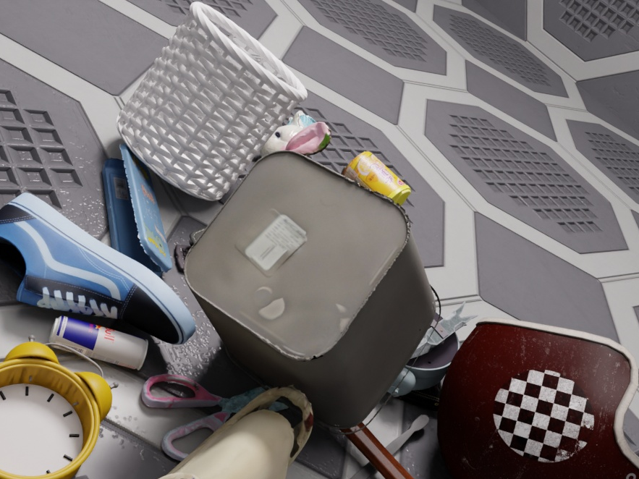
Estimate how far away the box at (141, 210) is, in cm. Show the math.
Opposite edges: (124, 144), (154, 272)
Physical size parallel to the image plane ≈ 16.4 cm
Size in the image = √((154 - 124)² + (272 - 144)²) = 131 px
Focal length ≈ 660 px
Depth = focal length × physical size / size in the image = 660 × 16.4 / 131 = 82.6 cm
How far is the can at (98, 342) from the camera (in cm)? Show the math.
Opposite edges: (52, 329), (146, 357)
Physical size parallel to the image plane ≈ 9.8 cm
Size in the image = √((146 - 52)² + (357 - 329)²) = 98 px
Depth = focal length × physical size / size in the image = 660 × 9.8 / 98 = 66.0 cm
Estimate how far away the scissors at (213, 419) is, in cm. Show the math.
Opposite edges: (140, 391), (264, 391)
Physical size parallel to the image plane ≈ 12.6 cm
Size in the image = 264 - 140 = 124 px
Depth = focal length × physical size / size in the image = 660 × 12.6 / 124 = 67.1 cm
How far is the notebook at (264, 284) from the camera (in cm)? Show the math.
Opposite edges: (186, 280), (367, 281)
Physical size parallel to the image plane ≈ 22.1 cm
Size in the image = √((367 - 186)² + (281 - 280)²) = 181 px
Depth = focal length × physical size / size in the image = 660 × 22.1 / 181 = 80.6 cm
